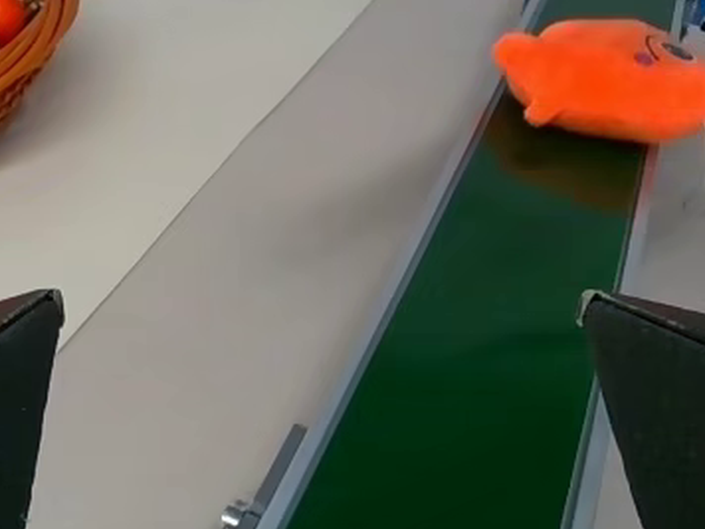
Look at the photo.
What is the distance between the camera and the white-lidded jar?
white-lidded jar not found

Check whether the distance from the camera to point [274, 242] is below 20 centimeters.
no

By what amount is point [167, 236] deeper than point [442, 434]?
14.8 centimeters

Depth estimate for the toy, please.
37.3 centimeters

